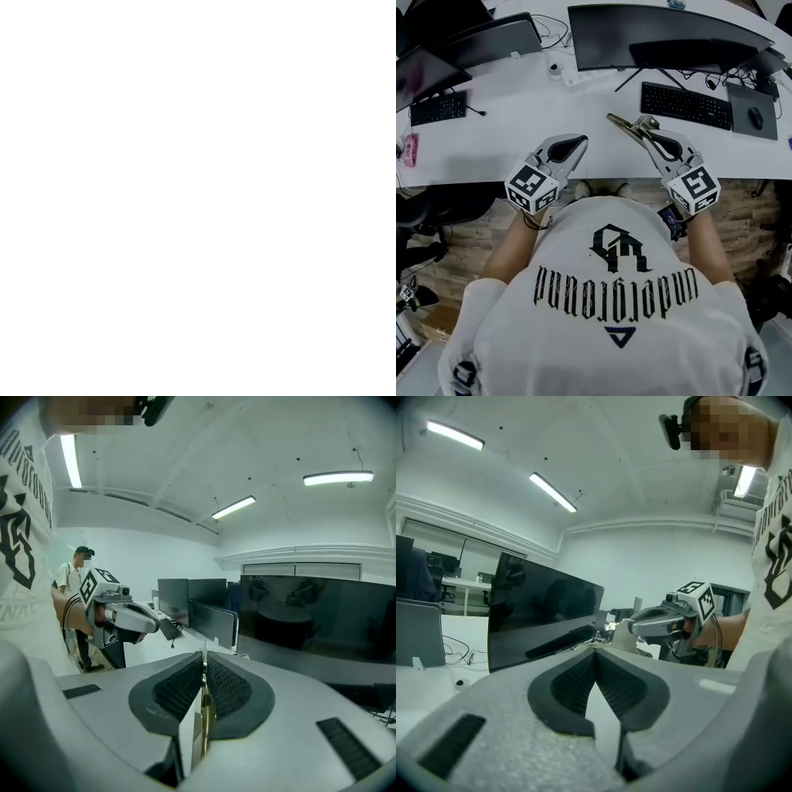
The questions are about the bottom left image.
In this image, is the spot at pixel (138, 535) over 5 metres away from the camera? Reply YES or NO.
NO
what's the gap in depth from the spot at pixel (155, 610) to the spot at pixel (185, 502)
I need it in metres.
1.26
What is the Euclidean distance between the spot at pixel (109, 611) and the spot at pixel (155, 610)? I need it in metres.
1.60
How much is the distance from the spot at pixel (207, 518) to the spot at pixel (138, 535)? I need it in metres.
2.43
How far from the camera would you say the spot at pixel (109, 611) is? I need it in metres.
0.19
